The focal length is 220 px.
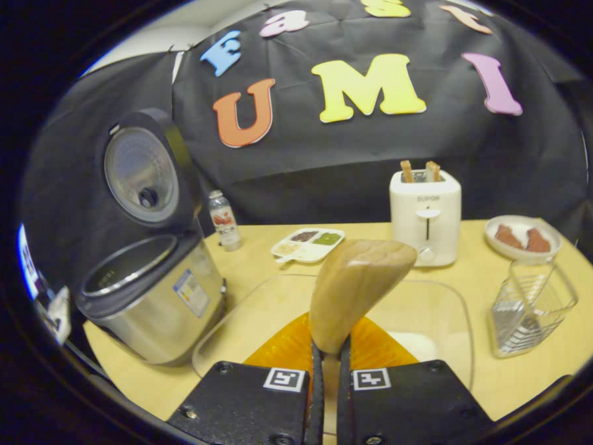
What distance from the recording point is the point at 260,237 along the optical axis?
67.4 centimetres

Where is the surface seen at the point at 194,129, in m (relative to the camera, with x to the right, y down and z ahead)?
(-0.486, -0.481, 0.794)

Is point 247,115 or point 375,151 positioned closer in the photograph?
point 375,151

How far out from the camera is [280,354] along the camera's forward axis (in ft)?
0.271

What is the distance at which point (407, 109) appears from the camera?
1.612 feet

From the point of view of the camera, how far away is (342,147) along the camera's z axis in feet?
2.055

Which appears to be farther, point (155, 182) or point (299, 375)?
point (155, 182)

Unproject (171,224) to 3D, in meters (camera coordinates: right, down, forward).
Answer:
(-0.215, 0.002, 0.312)

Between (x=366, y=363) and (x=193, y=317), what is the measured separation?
238 mm

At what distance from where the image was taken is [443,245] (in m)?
0.285

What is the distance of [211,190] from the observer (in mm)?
885

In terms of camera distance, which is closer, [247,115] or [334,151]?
[334,151]

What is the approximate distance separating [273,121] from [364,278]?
75.8 cm

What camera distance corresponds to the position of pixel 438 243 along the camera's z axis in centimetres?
28.7

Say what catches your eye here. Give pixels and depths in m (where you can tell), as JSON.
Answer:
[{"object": "divided snack tray", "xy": [307, 243], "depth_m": 0.521}, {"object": "small bottle", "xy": [224, 220], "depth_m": 0.565}, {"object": "clear glass dish", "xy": [433, 317]}, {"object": "wooden spoon", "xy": [353, 289], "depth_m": 0.075}, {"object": "plate", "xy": [521, 238]}, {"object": "rice cooker", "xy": [154, 303]}]

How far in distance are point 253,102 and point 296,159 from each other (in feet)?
1.081

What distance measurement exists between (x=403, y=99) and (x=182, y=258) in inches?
28.39

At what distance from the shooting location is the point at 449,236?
279 millimetres
